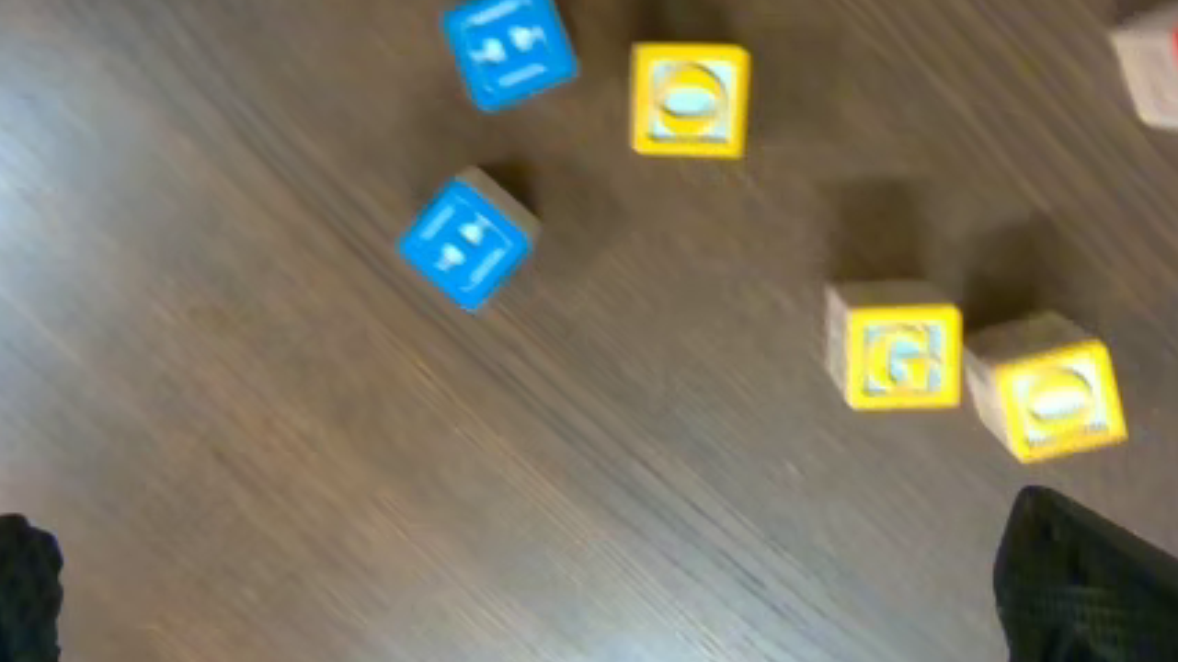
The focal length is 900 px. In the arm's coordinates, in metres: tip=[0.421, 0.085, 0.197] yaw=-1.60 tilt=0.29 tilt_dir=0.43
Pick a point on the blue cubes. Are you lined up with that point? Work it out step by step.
Blue cubes: pixel (511, 39)
Where the gripper would land: (580, 225)
Gap right in the image ≈ -0.020 m
Gap up in the image ≈ 0.058 m
Image right, in the arm's axes = (cos(yaw), sin(yaw)) = (cos(-1.60), sin(-1.60)) = (-0.029, -1.000)
Image up, in the arm's axes = (-sin(yaw), cos(yaw)) = (1.000, -0.029)
Move = gap right × image right + gap up × image up = -0.020 × (-0.029, -1.000) + 0.058 × (1.000, -0.029) = (0.059, 0.018) m
New position = tip + move = (0.421, 0.085) + (0.059, 0.018) = (0.480, 0.103) m
Length of the move = √(0.059² + 0.018²) = 0.062 m
Lined up (within 0.02 m)? 0.062 ≥ 0.02, so no
